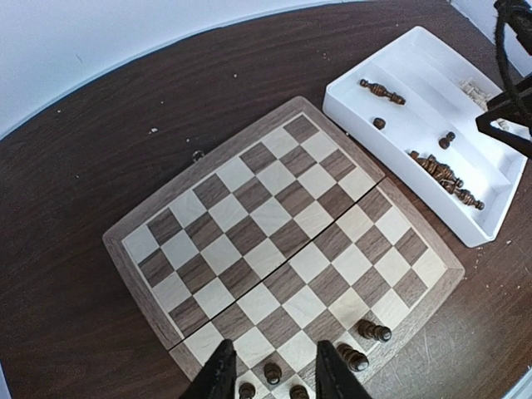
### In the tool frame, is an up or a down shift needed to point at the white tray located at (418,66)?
up

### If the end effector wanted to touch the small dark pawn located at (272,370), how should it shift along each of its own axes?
left 3 mm; down 136 mm; forward 79 mm

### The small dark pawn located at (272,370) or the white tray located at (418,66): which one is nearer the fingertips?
small dark pawn

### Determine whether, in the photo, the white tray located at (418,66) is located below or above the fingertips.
above

